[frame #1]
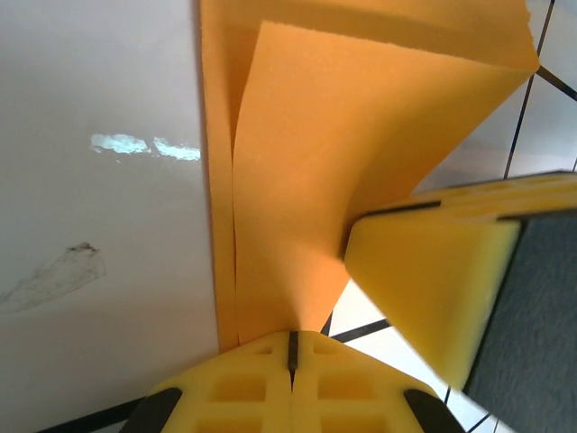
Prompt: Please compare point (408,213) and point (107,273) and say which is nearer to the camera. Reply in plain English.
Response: Point (107,273) is the nearer one.

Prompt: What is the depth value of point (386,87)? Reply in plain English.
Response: Roughly 3 inches from the viewpoint.

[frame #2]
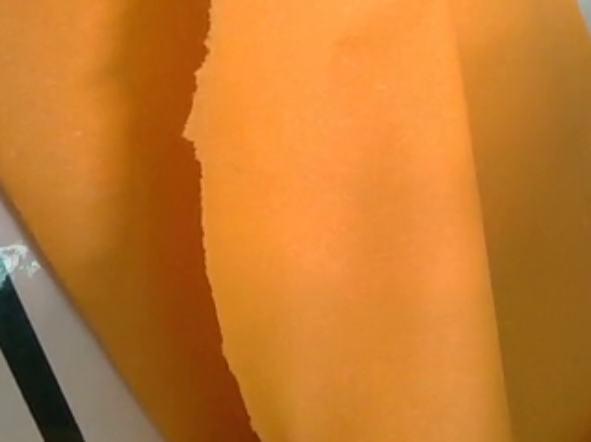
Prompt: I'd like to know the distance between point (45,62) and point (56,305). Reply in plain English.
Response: That's roughly 1 inch.

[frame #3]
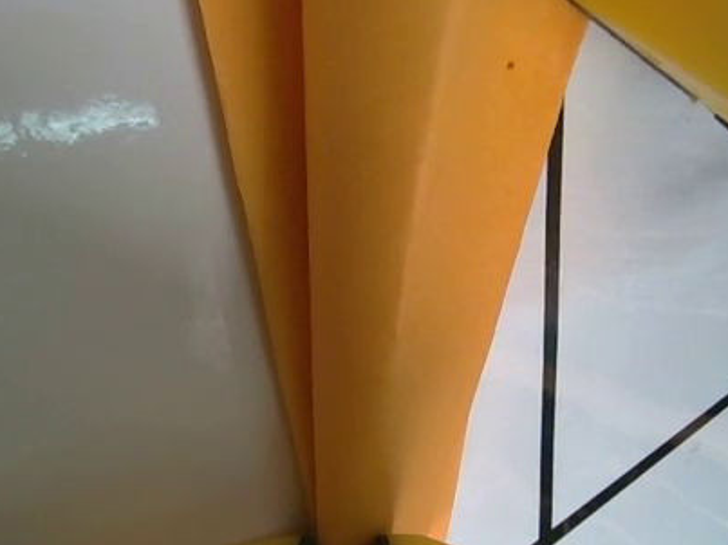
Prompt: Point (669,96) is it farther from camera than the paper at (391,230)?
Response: Yep

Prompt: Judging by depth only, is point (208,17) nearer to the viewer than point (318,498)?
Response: Yep

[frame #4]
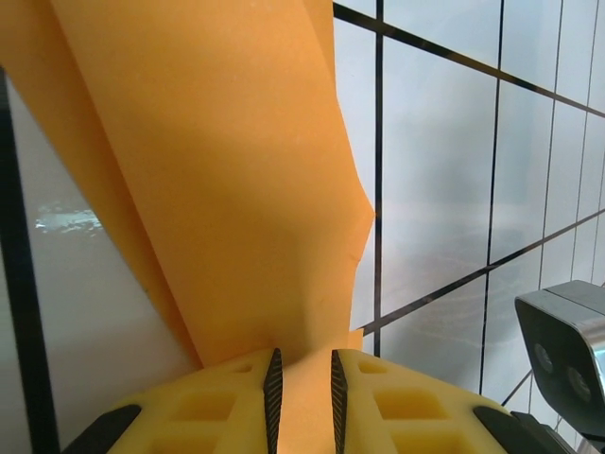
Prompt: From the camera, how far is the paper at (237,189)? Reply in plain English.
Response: The paper at (237,189) sits about 3 inches away.

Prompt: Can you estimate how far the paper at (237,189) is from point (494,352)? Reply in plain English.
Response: roughly 8 inches

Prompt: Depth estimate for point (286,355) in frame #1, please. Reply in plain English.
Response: About 3 inches.

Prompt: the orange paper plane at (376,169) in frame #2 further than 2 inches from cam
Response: Yep

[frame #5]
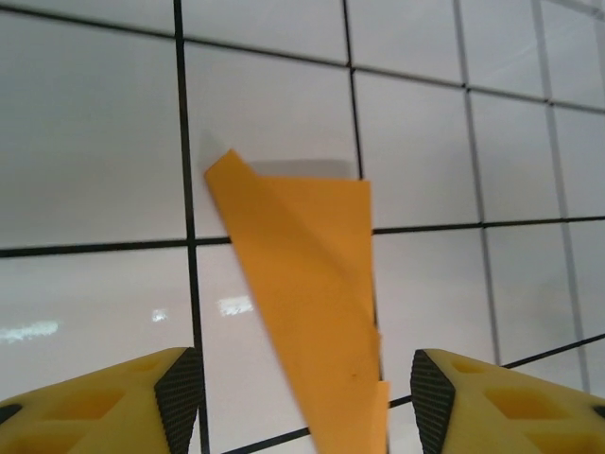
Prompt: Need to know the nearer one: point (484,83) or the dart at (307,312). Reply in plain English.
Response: The dart at (307,312), I think.

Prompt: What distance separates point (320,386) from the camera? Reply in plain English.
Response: Estimated at 8 inches.

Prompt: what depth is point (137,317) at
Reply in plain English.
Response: The camera is 6 inches from point (137,317).

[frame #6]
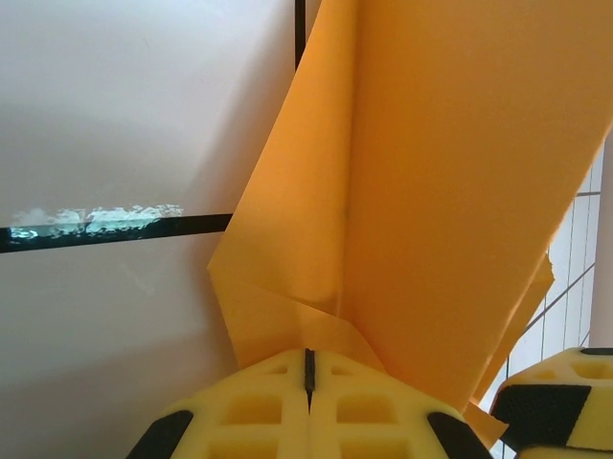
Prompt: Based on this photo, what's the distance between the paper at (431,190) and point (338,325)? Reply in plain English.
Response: Roughly 2 inches.

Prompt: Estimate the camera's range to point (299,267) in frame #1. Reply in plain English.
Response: 3 inches.

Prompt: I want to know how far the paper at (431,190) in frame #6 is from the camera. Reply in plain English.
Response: The camera is 4 inches from the paper at (431,190) in frame #6.

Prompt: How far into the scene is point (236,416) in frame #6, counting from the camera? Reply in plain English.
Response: I'd say 3 inches.

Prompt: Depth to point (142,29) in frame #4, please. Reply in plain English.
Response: The camera is 3 inches from point (142,29) in frame #4.

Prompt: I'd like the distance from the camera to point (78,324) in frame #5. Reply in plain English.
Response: Depth: 6 inches.

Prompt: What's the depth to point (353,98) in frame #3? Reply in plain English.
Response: The camera is 3 inches from point (353,98) in frame #3.

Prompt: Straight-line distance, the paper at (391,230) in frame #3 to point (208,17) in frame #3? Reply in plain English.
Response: That's roughly 1 inch.

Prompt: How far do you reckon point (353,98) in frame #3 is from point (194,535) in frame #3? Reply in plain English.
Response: Somewhere around 2 inches.

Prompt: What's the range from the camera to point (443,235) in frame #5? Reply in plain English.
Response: It's about 10 inches away.

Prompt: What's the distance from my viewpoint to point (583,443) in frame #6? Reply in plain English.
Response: It's about 4 inches away.

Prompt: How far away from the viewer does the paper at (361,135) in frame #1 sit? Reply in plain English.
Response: Roughly 3 inches from the viewpoint.

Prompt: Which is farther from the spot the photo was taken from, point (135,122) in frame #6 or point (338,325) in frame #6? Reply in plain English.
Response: Point (338,325) in frame #6 sits farther back.

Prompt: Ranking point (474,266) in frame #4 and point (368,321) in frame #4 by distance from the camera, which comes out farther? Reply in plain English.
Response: point (474,266) in frame #4

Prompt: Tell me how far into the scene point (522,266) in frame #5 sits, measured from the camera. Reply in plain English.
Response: About 11 inches from the camera.

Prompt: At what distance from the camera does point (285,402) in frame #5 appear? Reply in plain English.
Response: I'd say 7 inches.

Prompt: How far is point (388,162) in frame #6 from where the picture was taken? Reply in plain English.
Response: The camera is 4 inches from point (388,162) in frame #6.

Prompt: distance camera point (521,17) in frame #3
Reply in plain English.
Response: It's roughly 3 inches from the lens.

